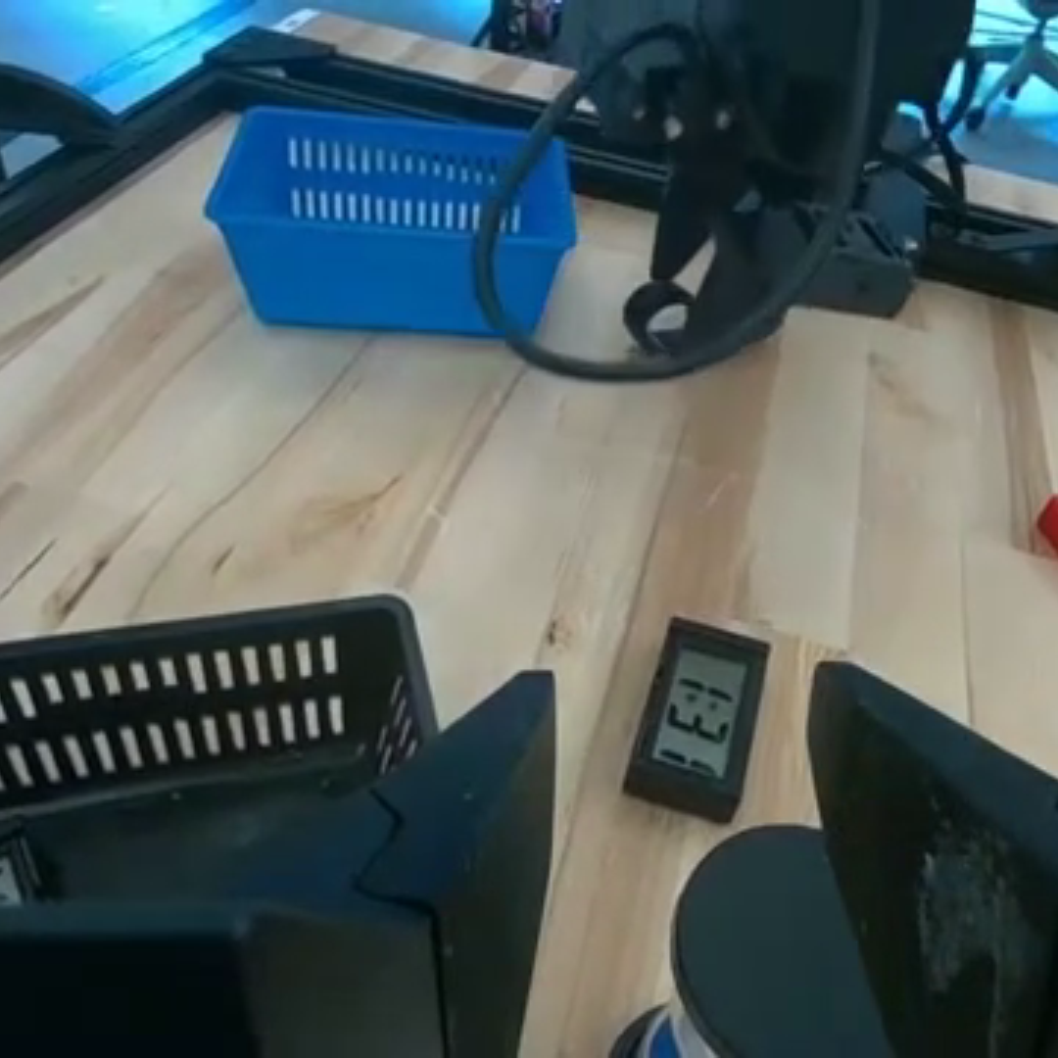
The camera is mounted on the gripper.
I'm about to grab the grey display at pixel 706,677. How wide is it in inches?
~0.9 in
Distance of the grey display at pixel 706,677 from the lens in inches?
~12.3 in
